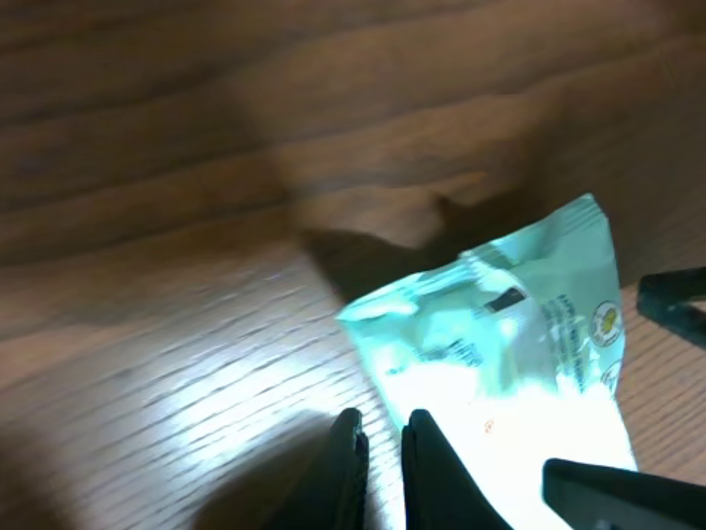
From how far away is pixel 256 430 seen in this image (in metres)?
0.14

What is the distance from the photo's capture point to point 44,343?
12.3 cm

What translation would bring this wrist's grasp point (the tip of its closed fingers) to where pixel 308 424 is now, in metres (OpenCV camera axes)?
(-0.018, 0.014, 0.050)

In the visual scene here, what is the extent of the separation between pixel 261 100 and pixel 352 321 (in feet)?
0.20

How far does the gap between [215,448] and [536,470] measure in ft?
0.31

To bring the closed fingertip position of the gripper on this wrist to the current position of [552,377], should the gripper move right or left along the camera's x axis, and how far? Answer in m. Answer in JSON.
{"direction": "right", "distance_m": 0.050}

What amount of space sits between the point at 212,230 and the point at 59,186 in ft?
0.12

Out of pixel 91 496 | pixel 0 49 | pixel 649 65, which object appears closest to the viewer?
pixel 0 49

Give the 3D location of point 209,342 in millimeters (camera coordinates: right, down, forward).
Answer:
(-39, 21, 133)

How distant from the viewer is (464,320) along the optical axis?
0.12 metres

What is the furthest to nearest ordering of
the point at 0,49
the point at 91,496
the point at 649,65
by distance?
1. the point at 649,65
2. the point at 91,496
3. the point at 0,49

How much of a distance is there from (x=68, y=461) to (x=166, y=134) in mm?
89

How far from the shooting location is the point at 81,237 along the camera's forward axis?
0.12 meters

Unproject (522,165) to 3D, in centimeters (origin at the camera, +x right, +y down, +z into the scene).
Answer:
(5.4, -3.1, 14.8)

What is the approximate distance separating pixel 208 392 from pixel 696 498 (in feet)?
0.38

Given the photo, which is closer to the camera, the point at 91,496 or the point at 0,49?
the point at 0,49

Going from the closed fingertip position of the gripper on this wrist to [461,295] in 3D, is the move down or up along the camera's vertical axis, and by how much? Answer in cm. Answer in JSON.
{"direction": "up", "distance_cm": 2.6}

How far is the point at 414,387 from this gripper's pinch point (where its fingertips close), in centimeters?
3.1

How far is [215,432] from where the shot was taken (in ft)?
0.45

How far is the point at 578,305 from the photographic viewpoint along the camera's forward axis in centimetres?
12.7

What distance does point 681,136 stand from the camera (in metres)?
0.16

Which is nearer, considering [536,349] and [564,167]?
[536,349]

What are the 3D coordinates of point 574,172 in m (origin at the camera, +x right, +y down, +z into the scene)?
(0.073, -0.030, 0.153)

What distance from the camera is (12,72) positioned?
0.11m

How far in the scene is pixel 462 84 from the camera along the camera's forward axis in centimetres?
13.8

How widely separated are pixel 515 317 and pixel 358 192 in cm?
5.5

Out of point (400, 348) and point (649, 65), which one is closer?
point (400, 348)
